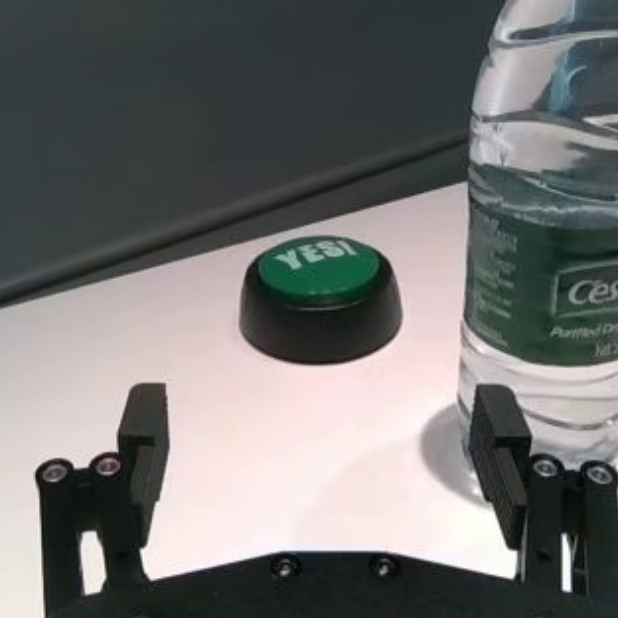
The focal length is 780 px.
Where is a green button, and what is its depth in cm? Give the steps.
Position in the image: (314, 271)
Edges: (259, 271), (378, 271)
Size in the image = 378 - 259 = 119 px
Actual size: about 6.1 cm
Depth = focal length * actual size / size in the image = 780 * 6.1 / 119 = 40.0 cm
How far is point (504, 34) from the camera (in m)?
0.24
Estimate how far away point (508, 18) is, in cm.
24.2
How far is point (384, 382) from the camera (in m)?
0.37
